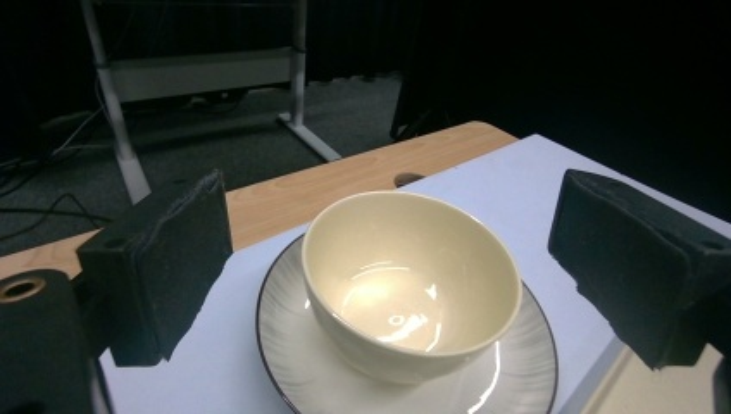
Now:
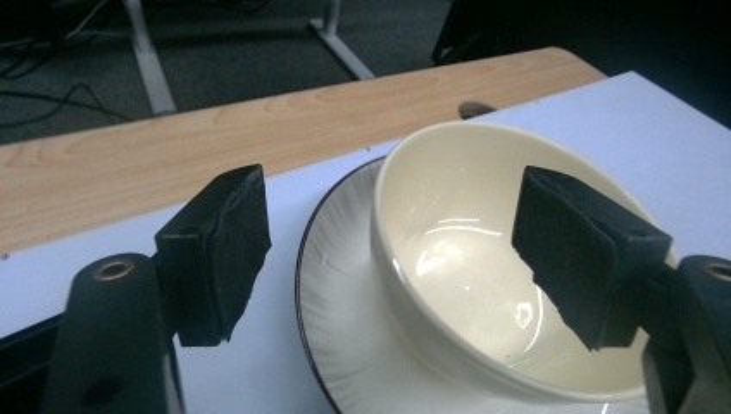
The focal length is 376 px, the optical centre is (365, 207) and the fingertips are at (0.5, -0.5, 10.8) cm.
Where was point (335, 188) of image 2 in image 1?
[285, 251]
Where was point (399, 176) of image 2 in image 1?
[324, 234]
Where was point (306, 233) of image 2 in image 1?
[263, 287]
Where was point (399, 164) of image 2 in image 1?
[323, 226]
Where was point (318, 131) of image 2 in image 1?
[277, 211]
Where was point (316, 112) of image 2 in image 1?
[276, 197]
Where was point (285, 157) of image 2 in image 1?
[250, 235]
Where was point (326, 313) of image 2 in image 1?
[283, 343]
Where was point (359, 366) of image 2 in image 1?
[308, 378]
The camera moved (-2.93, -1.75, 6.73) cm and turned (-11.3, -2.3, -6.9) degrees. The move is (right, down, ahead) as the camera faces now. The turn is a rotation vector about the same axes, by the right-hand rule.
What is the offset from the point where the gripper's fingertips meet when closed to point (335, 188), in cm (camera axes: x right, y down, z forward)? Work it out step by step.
In image 1: (285, 251)
Lens distortion: small
Without the rotation = (285, 251) rotated by (11.3, 2.3, 6.9) degrees = (301, 168)
Parallax in x = 301 - 335 = -34 px
Pixels from centre = 301 - 365 = -64 px
Depth = (focal length × move right - pixels from centre × move ahead) / parallax = (376 × (-2.93) - (-64) × 6.73) / (-34) = (-1101.68 - (-430.72)) / (-34) = -670.96 / (-34) = 19.7 cm
Right of the camera = (x - centre x) × depth / focal length = (335 - 365) × 19.7 / 376 = -1.6 cm
Down from the camera = (y - centre y) × depth / focal length = (188 - 207) × 19.7 / 376 = -1.0 cm
From the fingertips = (right, down, depth) - fingertips = (-1.6, -1.0, 19.7) - (0.5, -0.5, 10.8) = (-2.1, -0.5, 8.9) cm
Would closing now pinch that exact spot? no
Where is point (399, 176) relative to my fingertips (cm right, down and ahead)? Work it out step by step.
In image 1: (324, 234)
Lens distortion: small
Without the rotation = (324, 234) rotated by (11.3, 2.3, 6.9) degrees = (341, 156)
Parallax in x = 341 - 399 = -58 px
Pixels from centre = 341 - 365 = -24 px
Depth = (focal length × move right - pixels from centre × move ahead) / parallax = (376 × (-2.93) - (-24) × 6.73) / (-58) = (-1101.68 - (-161.52)) / (-58) = -940.16 / (-58) = 16.2 cm
Right of the camera = (x - centre x) × depth / focal length = (399 - 365) × 16.2 / 376 = 1.5 cm
Down from the camera = (y - centre y) × depth / focal length = (176 - 207) × 16.2 / 376 = -1.3 cm
From the fingertips = (right, down, depth) - fingertips = (1.5, -1.3, 16.2) - (0.5, -0.5, 10.8) = (1.0, -0.8, 5.4) cm
Would closing now pinch that exact spot? no
